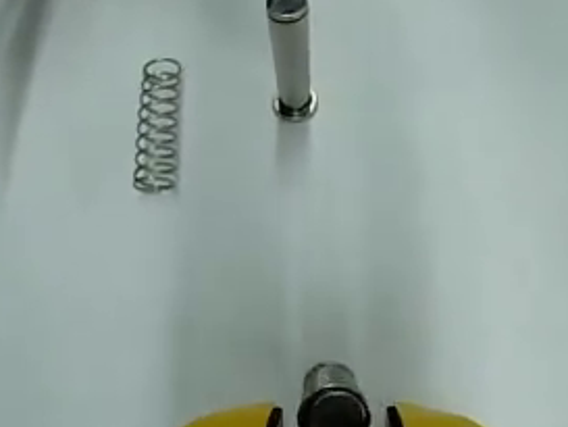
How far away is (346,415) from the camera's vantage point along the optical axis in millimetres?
102

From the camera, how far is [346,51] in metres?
0.171

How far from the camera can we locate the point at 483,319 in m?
0.137

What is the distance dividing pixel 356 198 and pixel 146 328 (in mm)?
87

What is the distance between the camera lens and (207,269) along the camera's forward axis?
0.149m

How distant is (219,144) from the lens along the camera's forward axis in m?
0.163

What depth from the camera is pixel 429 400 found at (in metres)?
0.131

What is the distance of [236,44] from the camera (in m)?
0.176

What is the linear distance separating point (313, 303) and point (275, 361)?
0.076 ft

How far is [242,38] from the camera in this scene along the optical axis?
17.7 centimetres

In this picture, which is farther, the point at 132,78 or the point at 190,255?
the point at 132,78

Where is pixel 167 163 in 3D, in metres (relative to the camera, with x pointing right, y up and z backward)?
(-0.044, 0.019, -0.161)

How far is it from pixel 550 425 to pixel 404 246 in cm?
8.7

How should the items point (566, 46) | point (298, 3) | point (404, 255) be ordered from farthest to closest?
point (566, 46), point (404, 255), point (298, 3)

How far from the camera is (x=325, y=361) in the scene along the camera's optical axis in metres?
0.137

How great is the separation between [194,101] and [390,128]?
77 mm

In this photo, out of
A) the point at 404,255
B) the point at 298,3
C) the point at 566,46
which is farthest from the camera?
the point at 566,46

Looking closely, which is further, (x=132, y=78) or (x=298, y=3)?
(x=132, y=78)

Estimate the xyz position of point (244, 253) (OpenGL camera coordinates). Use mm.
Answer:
(-14, -13, -150)

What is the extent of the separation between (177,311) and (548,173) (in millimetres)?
148

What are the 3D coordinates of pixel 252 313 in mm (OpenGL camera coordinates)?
(-11, -33, -144)

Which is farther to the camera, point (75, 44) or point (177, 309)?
point (75, 44)

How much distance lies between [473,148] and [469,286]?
0.053 metres
